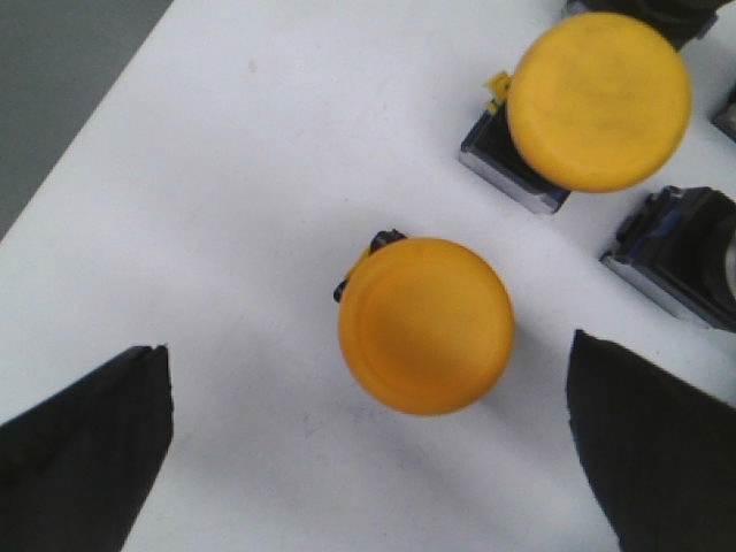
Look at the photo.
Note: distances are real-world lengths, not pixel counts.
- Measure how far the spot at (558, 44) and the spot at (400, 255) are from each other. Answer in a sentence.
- A string stretched from the spot at (558, 44) to the spot at (400, 255) would measure 5.6 centimetres.
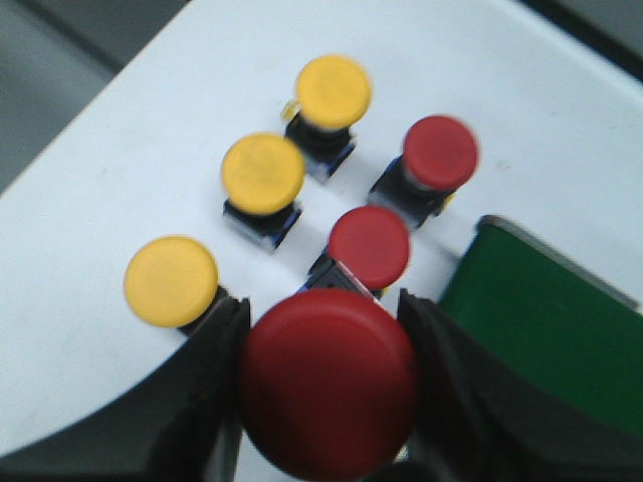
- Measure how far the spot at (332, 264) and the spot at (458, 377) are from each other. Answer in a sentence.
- A string stretched from the spot at (332, 264) to the spot at (458, 377) would measure 12.6 centimetres.
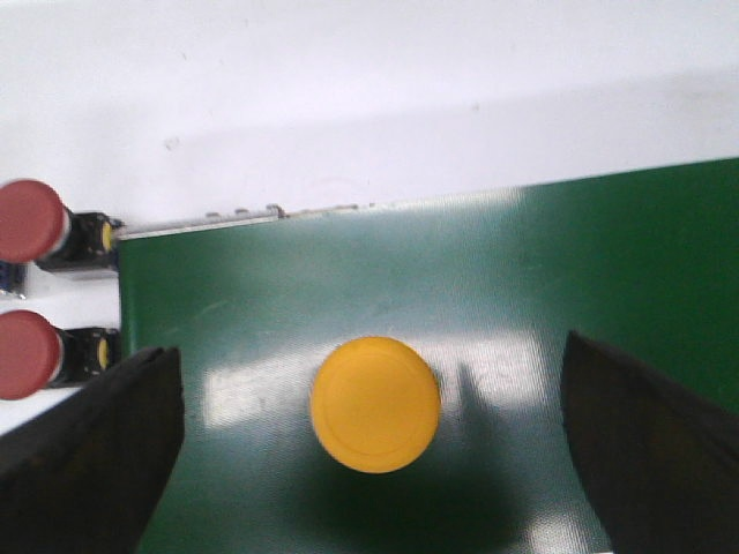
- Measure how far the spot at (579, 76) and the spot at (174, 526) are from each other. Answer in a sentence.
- A string stretched from the spot at (579, 76) to the spot at (174, 526) would measure 30.7 centimetres.
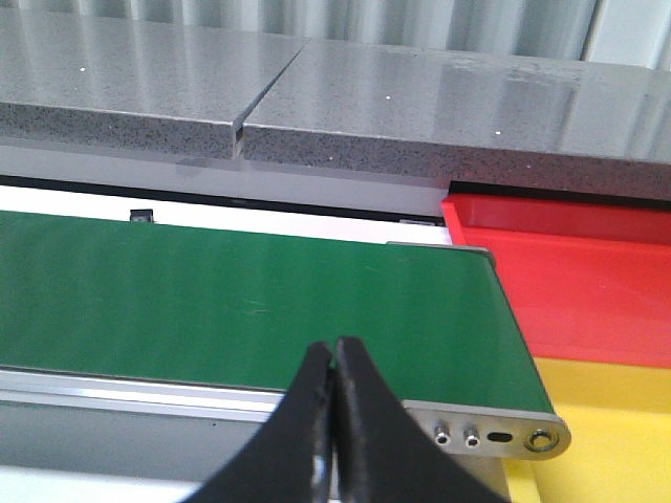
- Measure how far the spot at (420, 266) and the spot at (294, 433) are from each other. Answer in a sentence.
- A string stretched from the spot at (420, 266) to the spot at (294, 433) would measure 28.4 centimetres.
